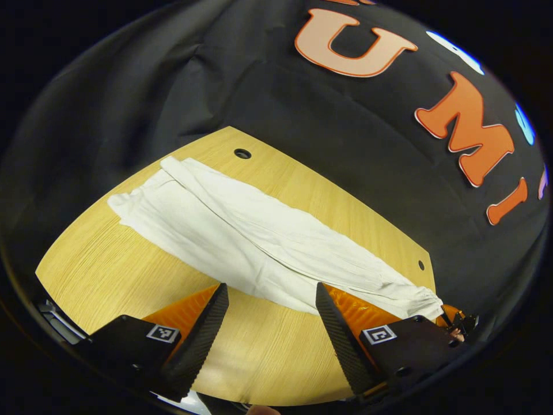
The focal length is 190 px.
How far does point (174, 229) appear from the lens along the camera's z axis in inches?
11.14

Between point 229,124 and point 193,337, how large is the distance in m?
0.70

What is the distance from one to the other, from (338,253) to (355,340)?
36.6 centimetres

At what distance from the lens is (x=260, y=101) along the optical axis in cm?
49.9

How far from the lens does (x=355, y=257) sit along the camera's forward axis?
42.1 centimetres

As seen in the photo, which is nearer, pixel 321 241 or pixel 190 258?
pixel 190 258

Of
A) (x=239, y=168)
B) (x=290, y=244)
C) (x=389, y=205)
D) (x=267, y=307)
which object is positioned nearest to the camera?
(x=267, y=307)

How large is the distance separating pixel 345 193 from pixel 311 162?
0.18 meters

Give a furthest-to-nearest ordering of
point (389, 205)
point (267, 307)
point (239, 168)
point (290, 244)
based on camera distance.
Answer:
point (389, 205)
point (239, 168)
point (290, 244)
point (267, 307)

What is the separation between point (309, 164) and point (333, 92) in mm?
297

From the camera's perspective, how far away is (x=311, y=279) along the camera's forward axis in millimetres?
331

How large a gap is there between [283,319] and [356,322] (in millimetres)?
218

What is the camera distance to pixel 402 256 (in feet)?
1.78

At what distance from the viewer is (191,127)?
532 millimetres

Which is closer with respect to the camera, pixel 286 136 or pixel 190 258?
pixel 190 258

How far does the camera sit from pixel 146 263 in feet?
0.70

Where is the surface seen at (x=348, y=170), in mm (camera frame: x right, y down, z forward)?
(243, -143, 579)

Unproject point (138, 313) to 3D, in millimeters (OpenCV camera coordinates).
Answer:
(-186, 162, 155)

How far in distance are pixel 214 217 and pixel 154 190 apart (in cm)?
14.2

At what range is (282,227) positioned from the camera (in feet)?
1.31

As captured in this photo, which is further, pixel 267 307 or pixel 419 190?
pixel 419 190

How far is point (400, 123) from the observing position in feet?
1.24

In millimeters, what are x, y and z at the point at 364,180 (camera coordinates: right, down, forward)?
(306, -106, 580)
